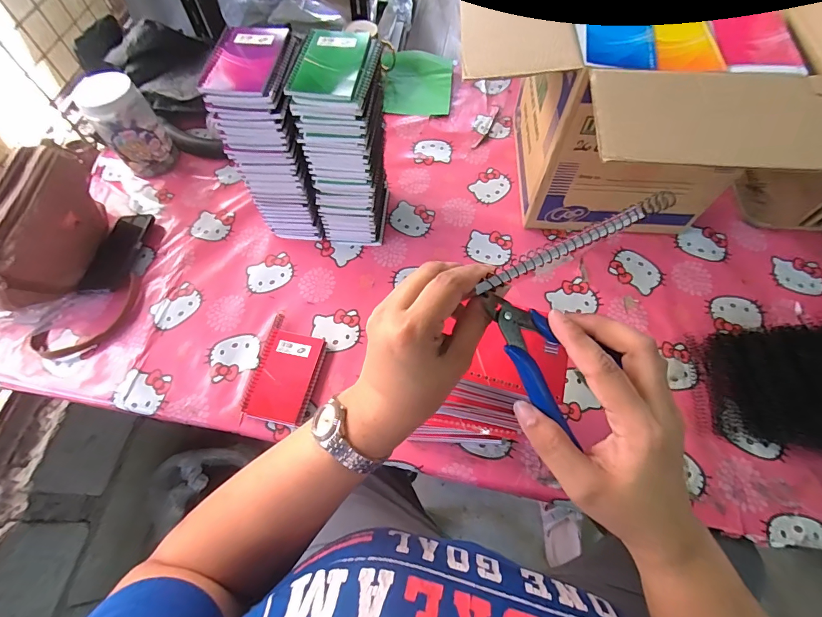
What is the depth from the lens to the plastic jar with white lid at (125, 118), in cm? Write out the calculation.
Edge pixels: (90, 75), (166, 172)
Physical size across the line of sight ~ 24.0 cm
Size in pixels = sqrt((166 - 90)**2 + (172 - 75)**2) = 123 px
Focal length ~ 390 px
Distance from the camera = focal length * physical size / size in pixels = 390 * 24.0 / 123 = 76.1 cm
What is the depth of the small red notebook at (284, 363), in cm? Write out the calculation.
Edge pixels: (282, 314), (244, 413)
Physical size across the line of sight ~ 16.1 cm
Size in pixels = sqrt((282 - 244)**2 + (413 - 314)**2) = 106 px
Distance from the camera = focal length * physical size / size in pixels = 390 * 16.1 / 106 = 59.2 cm
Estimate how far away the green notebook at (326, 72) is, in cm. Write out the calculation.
Edge pixels: (346, 31), (319, 113)
Physical size across the line of sight ~ 10.9 cm
Size in pixels = sqrt((346 - 319)**2 + (113 - 31)**2) = 86 px
Distance from the camera = focal length * physical size / size in pixels = 390 * 10.9 / 86 = 49.4 cm
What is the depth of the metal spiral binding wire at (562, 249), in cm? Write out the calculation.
Edge pixels: (473, 291), (675, 194)
Physical size across the line of sight ~ 14.6 cm
Size in pixels = sqrt((675 - 473)**2 + (291 - 194)**2) = 224 px
Distance from the camera = focal length * physical size / size in pixels = 390 * 14.6 / 224 = 25.4 cm
